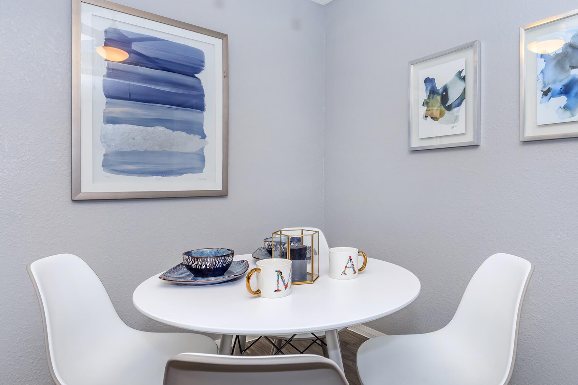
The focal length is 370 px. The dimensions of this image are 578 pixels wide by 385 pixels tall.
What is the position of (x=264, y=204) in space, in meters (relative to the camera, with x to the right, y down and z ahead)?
(-0.16, 0.08, 2.67)

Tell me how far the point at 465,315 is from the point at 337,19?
2.32 meters

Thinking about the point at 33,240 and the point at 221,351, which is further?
the point at 33,240

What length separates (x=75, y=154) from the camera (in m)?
1.98

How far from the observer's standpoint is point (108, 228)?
83.3 inches

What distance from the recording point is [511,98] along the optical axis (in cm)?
171

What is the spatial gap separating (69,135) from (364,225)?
5.99 ft

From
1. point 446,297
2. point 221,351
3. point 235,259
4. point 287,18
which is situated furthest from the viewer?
point 287,18

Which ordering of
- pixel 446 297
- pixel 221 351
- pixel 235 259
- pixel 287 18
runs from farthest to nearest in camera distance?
pixel 287 18, pixel 446 297, pixel 235 259, pixel 221 351

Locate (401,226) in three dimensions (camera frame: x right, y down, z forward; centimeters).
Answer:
(73, 22, 232)

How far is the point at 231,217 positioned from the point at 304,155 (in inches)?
29.5

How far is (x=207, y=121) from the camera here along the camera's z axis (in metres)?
2.38

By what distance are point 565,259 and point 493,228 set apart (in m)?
0.35

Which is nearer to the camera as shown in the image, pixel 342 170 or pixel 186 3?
pixel 186 3

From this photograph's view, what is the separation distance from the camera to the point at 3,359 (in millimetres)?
1891

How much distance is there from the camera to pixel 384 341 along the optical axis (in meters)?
1.37

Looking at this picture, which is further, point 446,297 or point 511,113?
point 446,297

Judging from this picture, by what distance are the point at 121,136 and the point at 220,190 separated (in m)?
0.65

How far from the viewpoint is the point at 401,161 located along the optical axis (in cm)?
230

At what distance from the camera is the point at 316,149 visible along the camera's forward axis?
9.55 feet

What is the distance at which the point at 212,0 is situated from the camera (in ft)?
7.91

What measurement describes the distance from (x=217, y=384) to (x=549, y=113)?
5.68 feet

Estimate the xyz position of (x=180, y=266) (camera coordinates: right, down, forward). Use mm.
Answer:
(-406, 283, 1477)
